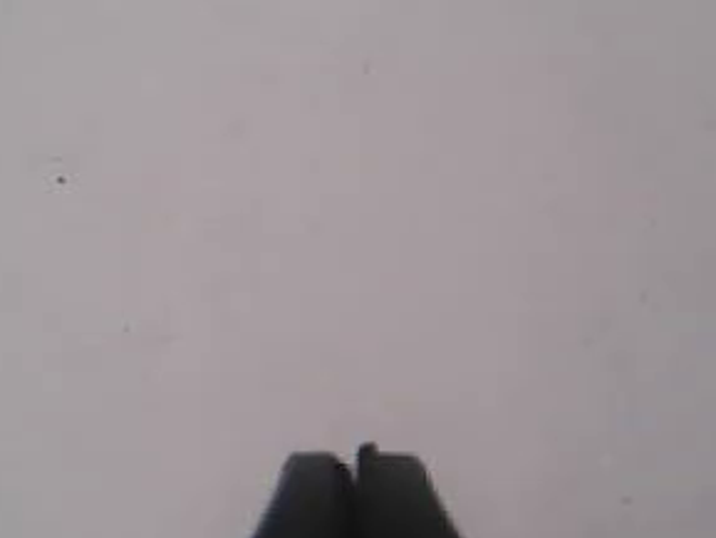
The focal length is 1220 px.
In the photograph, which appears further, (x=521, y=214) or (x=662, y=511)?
(x=521, y=214)

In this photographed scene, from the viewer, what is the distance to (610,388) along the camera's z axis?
26.1 cm

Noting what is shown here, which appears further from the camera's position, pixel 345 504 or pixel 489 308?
pixel 489 308

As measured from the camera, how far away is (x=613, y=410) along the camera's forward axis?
0.258 meters

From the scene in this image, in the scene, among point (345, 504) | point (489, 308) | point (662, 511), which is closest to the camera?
point (345, 504)

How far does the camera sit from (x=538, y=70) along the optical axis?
330 millimetres

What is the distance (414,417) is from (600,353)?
0.143 ft

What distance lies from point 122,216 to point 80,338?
0.124 ft

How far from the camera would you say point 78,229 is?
299 millimetres

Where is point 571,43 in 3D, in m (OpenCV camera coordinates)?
(0.059, -0.063, 0.337)

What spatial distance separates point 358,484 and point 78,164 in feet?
0.729

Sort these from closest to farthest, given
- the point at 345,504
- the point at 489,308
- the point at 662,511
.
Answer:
the point at 345,504, the point at 662,511, the point at 489,308

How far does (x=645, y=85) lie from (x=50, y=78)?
163mm

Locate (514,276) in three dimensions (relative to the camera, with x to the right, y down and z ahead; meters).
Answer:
(0.036, 0.002, 0.283)

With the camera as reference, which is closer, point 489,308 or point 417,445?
point 417,445

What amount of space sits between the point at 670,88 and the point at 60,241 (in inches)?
6.40

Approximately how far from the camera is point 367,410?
0.855ft

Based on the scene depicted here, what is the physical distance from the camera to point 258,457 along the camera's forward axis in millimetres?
254

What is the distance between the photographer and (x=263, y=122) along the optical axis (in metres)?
0.321

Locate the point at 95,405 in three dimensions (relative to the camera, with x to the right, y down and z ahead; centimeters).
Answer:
(-5.7, 2.9, 26.4)

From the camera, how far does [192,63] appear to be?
13.34 inches

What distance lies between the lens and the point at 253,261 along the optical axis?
289 mm

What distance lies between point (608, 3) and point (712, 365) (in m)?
0.128
